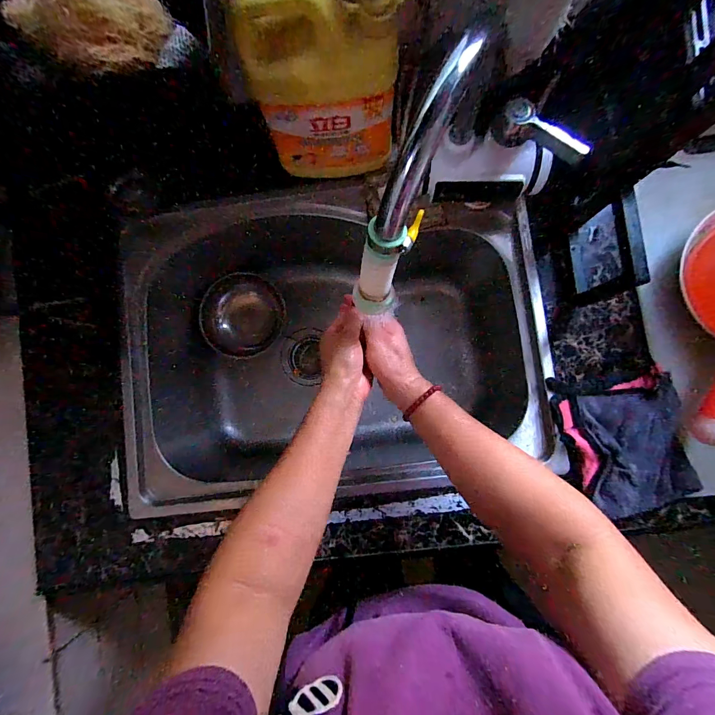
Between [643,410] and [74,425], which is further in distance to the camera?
[74,425]

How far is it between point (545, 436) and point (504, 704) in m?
0.330

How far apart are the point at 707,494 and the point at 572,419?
0.579ft

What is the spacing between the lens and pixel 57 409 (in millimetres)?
495

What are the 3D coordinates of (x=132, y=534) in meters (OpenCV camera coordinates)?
(-0.300, 0.237, 0.483)

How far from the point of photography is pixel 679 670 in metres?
0.186

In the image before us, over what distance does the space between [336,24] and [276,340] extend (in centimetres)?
47.5

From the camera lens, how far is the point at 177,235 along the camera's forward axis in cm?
54.4

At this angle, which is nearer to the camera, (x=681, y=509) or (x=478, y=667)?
(x=478, y=667)

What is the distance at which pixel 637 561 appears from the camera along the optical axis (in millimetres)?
264

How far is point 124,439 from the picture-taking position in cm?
49.0

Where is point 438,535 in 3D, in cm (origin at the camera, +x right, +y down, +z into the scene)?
(10.5, 23.1, 46.9)

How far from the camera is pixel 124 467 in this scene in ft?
1.606

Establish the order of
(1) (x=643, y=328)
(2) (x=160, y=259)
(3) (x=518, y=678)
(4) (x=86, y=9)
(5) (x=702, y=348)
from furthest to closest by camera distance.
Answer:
1. (2) (x=160, y=259)
2. (1) (x=643, y=328)
3. (5) (x=702, y=348)
4. (4) (x=86, y=9)
5. (3) (x=518, y=678)

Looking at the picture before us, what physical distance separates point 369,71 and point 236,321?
1.415 feet

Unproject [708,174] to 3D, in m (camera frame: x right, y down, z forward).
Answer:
(0.469, -0.245, 0.484)

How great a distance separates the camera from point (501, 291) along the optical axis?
19.90 inches

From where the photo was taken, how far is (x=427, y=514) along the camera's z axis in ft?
1.531

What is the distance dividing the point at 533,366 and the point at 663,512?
23.0cm

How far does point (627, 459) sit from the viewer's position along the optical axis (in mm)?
435

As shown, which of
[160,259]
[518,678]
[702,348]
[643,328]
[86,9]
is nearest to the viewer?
[518,678]

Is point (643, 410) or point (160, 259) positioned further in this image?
point (160, 259)

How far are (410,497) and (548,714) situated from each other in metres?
0.293
